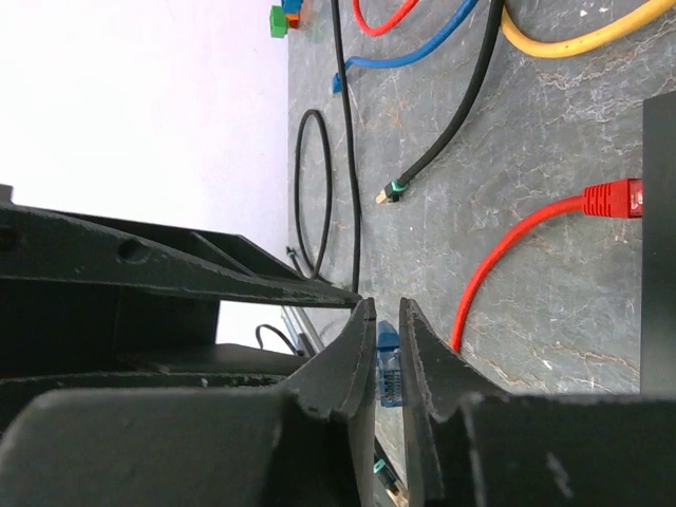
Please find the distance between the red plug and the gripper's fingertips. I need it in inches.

3.4

